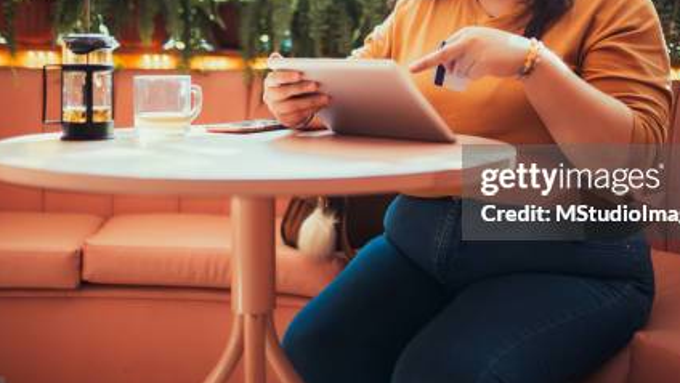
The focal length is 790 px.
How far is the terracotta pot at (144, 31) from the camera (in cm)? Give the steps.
Edges: (115, 31), (166, 31)
True size ~ 18.7 cm
Size in pixels = 166 - 115 = 51 px
Distance = focal length * true size / size in pixels = 790 * 18.7 / 51 = 289.7 cm
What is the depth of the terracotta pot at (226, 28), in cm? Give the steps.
Edges: (228, 0), (227, 50)
True size ~ 18.2 cm
Size in pixels = sqrt((228 - 227)**2 + (50 - 0)**2) = 50 px
Distance = focal length * true size / size in pixels = 790 * 18.2 / 50 = 287.6 cm
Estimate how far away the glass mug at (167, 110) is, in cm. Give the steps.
Edges: (132, 105), (203, 105)
True size ~ 13.3 cm
Size in pixels = 203 - 132 = 71 px
Distance = focal length * true size / size in pixels = 790 * 13.3 / 71 = 148.0 cm
